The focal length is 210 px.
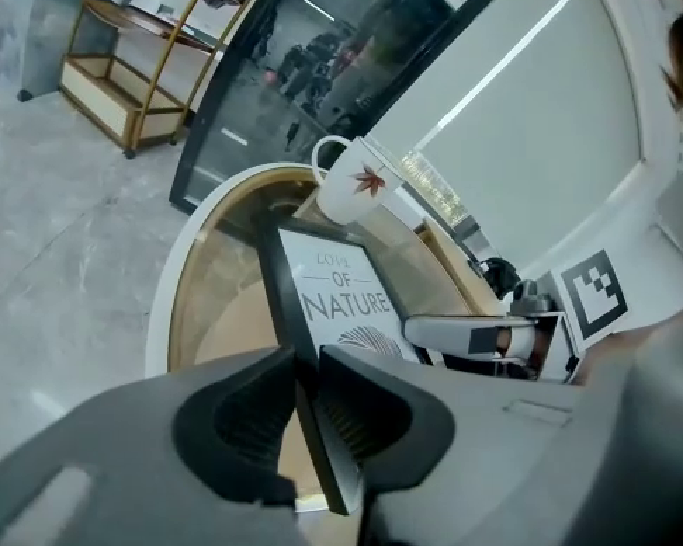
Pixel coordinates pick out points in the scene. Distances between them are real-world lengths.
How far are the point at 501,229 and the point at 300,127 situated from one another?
5.754 ft

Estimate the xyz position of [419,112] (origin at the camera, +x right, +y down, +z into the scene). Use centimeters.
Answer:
(45.5, -84.0, 94.5)

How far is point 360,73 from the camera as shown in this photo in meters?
0.345

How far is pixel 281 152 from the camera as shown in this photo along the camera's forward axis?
478 mm

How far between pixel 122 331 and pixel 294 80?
0.697 m

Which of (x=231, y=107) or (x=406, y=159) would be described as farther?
(x=406, y=159)

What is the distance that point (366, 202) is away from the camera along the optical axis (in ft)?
0.782

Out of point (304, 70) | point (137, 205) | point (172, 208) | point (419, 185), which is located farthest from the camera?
point (419, 185)

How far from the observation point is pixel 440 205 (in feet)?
4.686

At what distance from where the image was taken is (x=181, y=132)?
695mm

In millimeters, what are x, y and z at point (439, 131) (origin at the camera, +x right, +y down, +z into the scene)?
(582, -774, 1013)

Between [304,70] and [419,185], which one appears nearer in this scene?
[304,70]

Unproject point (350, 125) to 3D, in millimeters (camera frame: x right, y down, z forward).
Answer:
(32, -346, 434)

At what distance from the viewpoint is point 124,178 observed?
1.418ft

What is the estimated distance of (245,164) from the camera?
1.615 feet

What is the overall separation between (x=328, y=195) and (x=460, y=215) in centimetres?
158.8

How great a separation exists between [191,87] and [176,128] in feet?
0.804

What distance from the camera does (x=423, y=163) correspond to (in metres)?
1.165

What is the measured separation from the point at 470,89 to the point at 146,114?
1.509 meters

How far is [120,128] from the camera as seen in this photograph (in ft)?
1.241

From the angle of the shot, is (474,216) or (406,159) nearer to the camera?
(406,159)

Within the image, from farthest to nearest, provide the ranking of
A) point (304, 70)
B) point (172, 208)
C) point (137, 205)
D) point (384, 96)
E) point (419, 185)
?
1. point (419, 185)
2. point (172, 208)
3. point (137, 205)
4. point (384, 96)
5. point (304, 70)

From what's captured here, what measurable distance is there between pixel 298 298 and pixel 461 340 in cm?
13.4
